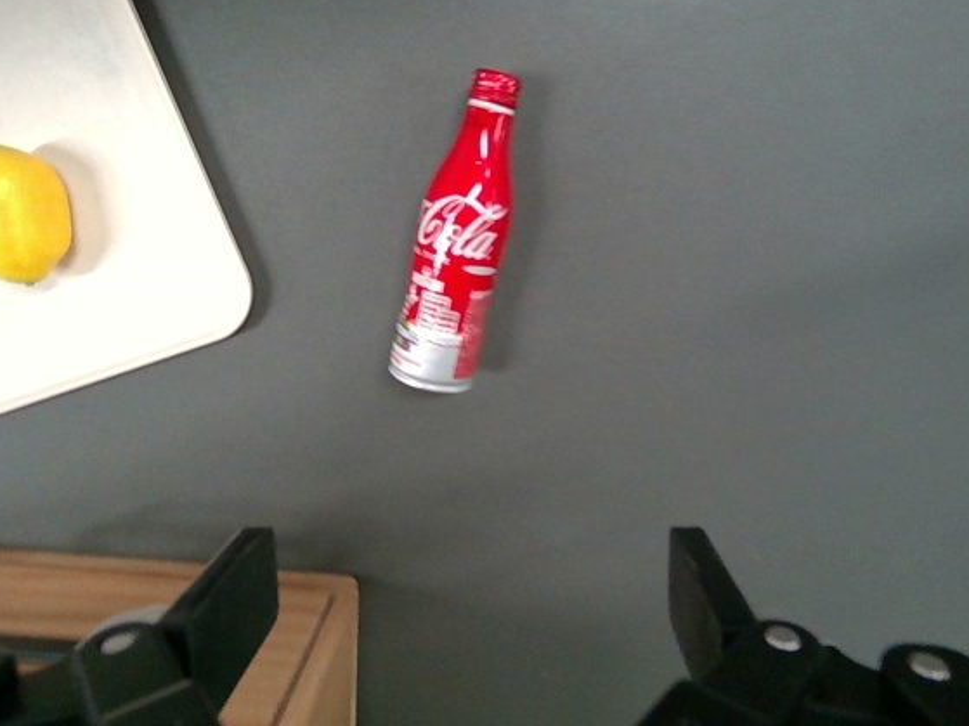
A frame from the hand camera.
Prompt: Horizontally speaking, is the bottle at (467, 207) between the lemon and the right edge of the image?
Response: Yes

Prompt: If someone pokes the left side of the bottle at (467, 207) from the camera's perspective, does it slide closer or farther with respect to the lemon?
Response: Farther

